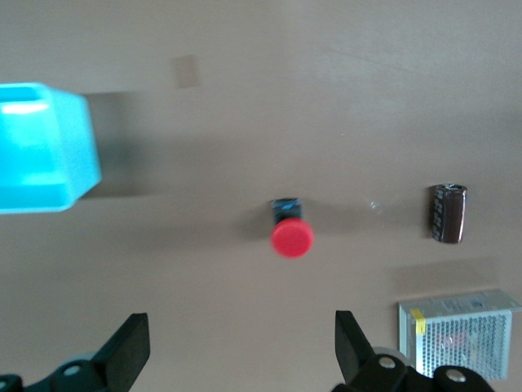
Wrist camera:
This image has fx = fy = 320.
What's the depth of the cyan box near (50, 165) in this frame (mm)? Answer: Approximately 341 millimetres
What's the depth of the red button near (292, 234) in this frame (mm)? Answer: Approximately 286 millimetres
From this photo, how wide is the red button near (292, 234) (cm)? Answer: Approximately 3.9 centimetres
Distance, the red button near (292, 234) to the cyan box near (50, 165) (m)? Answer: Approximately 0.273 metres
